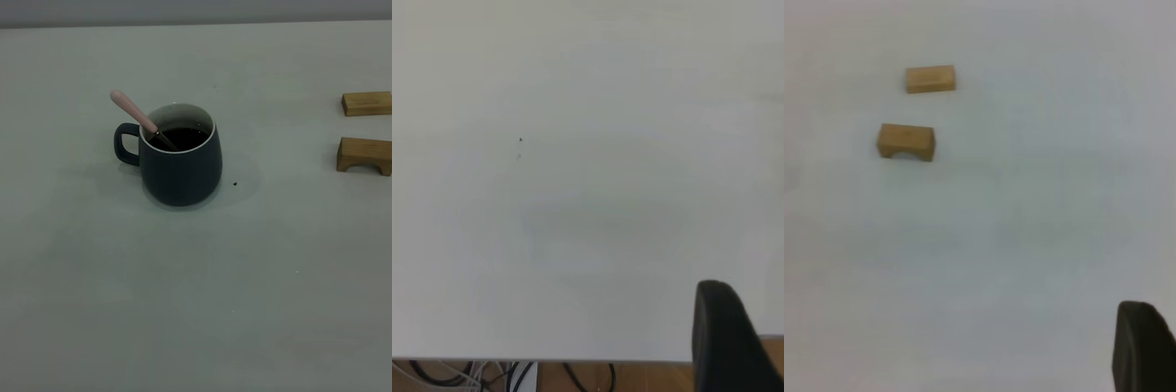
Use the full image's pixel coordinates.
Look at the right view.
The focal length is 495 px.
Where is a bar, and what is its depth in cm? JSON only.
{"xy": [930, 78], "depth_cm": 61.9}
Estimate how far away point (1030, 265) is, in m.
0.507
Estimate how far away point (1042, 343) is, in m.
0.469
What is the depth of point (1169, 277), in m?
0.497
